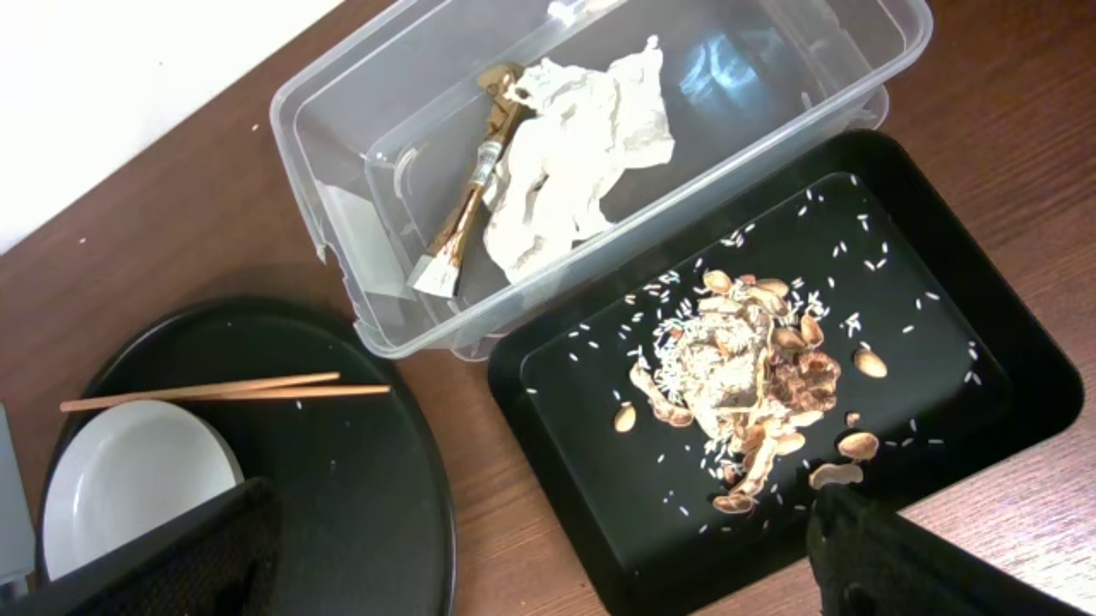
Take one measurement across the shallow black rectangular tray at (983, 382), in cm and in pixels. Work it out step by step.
Physical size ≈ 27.7 cm
Edge pixels: (548, 494), (989, 262)
Size in pixels = sqrt((989 - 548)^2 + (494 - 262)^2) = 498 px
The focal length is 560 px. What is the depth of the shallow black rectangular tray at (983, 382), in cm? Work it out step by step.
Distance from the camera = focal length * physical size / size in pixels = 560 * 27.7 / 498 = 31.1 cm
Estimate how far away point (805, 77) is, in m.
0.359
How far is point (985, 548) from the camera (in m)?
0.303
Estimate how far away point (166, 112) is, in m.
0.476
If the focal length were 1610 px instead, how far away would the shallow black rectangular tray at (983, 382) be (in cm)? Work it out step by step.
Distance from the camera = focal length * physical size / size in pixels = 1610 * 27.7 / 498 = 89.6 cm
